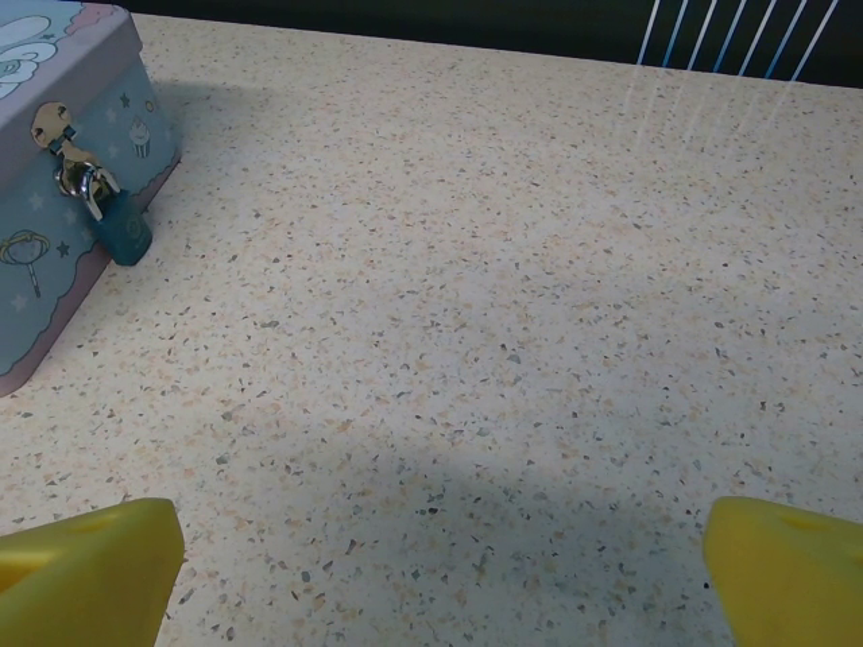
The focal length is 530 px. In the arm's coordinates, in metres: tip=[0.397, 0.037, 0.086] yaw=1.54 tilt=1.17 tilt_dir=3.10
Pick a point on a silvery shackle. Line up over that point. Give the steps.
Silvery shackle: pixel (93, 208)
Spot straight below the gripper: (433, 623)
Offset right in the picture ≈ -0.141 m
Offset up in the picture ≈ 0.144 m
Picture right, in the arm's axes = (cos(yaw), sin(yaw)) = (cos(1.54), sin(1.54)) = (0.031, 1.000)
Picture up, in the arm's axes = (-sin(yaw), cos(yaw)) = (-1.000, 0.031)
Move = offset right * picture right + offset up * picture up = -0.141 * (0.031, 1.000) + 0.144 * (-1.000, 0.031) = (-0.148, -0.137) m
Target = tip + move = (0.397, 0.037) + (-0.148, -0.137) = (0.249, -0.100) m
Length of the move = sqrt((-0.148)^2 + (-0.137)^2) = 0.202 m
Lined up already (within 0.02 m)? 0.202 >= 0.02, so no
